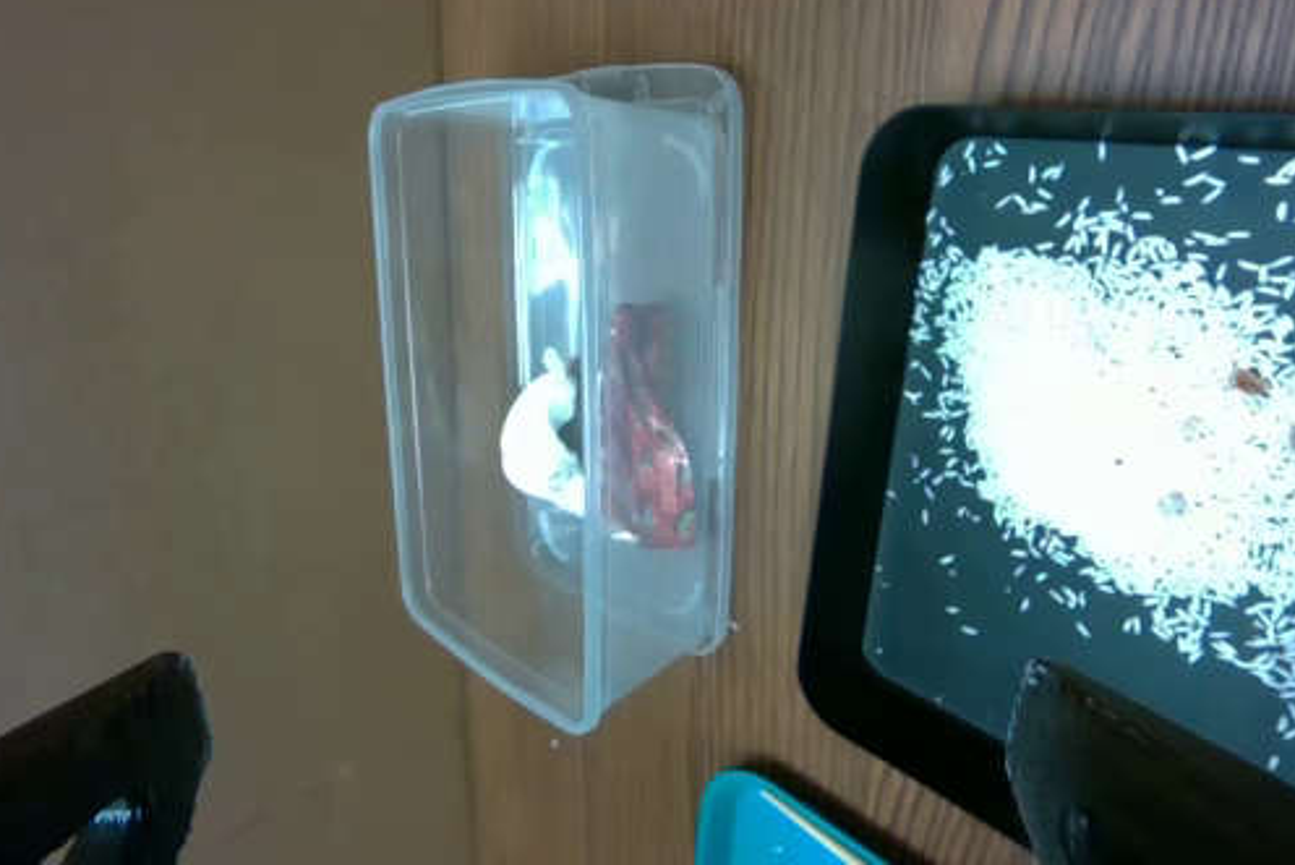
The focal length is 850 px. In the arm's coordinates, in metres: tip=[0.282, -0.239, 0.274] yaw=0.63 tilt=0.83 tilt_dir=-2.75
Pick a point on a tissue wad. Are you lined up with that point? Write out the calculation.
Tissue wad: pixel (539, 440)
Where the gripper would land if lowered straight down: (1221, 353)
Gap right in the picture: about -0.335 m
Gap up in the picture: about -0.105 m
Picture right, in the arm's axes = (cos(yaw), sin(yaw)) = (cos(0.63), sin(0.63)) = (0.808, 0.589)
Picture up, in the arm's axes = (-sin(yaw), cos(yaw)) = (-0.589, 0.808)
Move = gap right * picture right + gap up * picture up = -0.335 * (0.808, 0.589) + (-0.105) * (-0.589, 0.808) = (-0.209, -0.282) m
Goal = tip + move = (0.282, -0.239) + (-0.209, -0.282) = (0.073, -0.521) m
Length of the move = sqrt((-0.209)^2 + (-0.282)^2) = 0.351 m
Lined up (within 0.02 m)? 0.351 >= 0.02, so no
